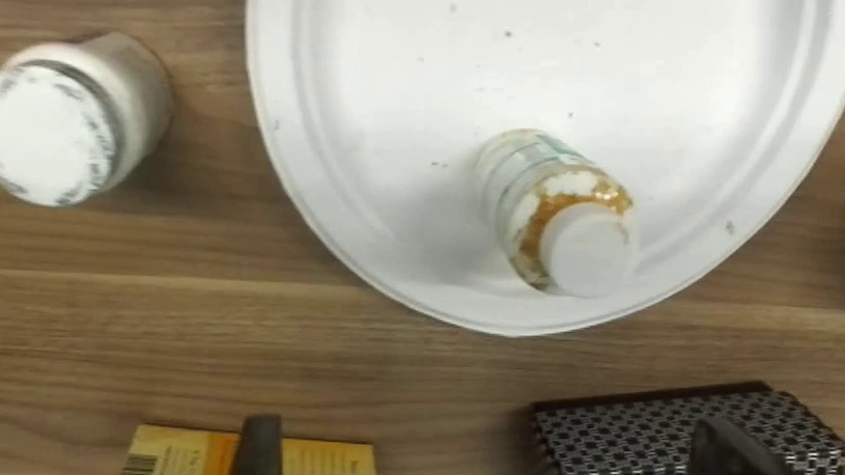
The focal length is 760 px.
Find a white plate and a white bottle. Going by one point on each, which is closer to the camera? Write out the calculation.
White plate: pixel (679, 62), depth ~ 28.8 cm
White bottle: pixel (555, 202), depth ~ 23.1 cm
Comparison: 23.1 < 28.8
Closer to the camera: white bottle
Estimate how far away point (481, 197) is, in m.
0.285
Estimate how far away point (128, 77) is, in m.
0.237
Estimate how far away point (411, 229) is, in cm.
30.8
